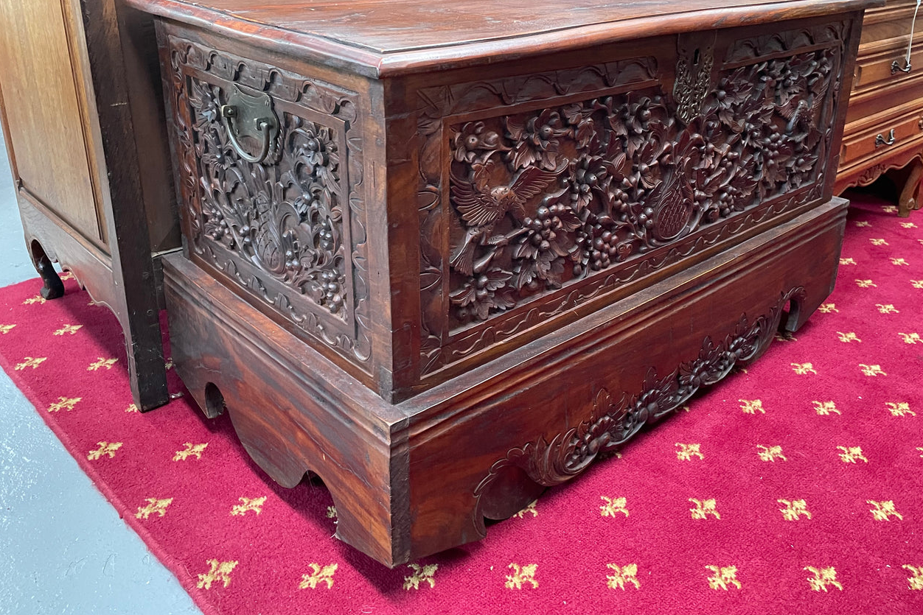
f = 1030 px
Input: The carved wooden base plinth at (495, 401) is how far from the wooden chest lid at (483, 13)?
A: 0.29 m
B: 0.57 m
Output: B
